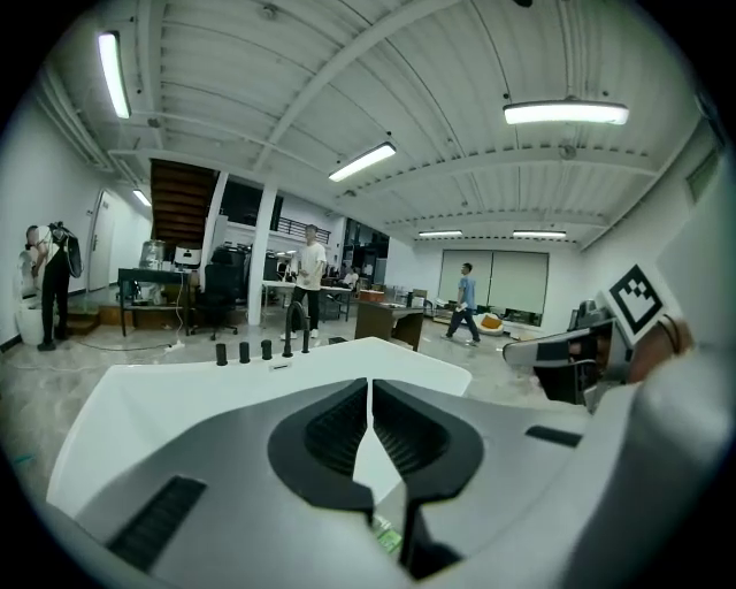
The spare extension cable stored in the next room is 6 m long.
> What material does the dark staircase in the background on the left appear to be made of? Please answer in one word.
Wood
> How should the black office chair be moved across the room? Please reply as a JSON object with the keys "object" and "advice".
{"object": "black office chair", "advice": "Hold it by the backrest and roll it slowly, keeping clear of the cables on the floor."}
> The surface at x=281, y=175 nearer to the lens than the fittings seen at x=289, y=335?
no
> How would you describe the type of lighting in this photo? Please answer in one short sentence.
The room is lit by bright, elongated ceiling lights.
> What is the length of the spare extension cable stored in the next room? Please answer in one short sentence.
The spare extension cable is 6 m long.
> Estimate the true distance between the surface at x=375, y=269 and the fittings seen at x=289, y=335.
About 529 cm, straight-line.
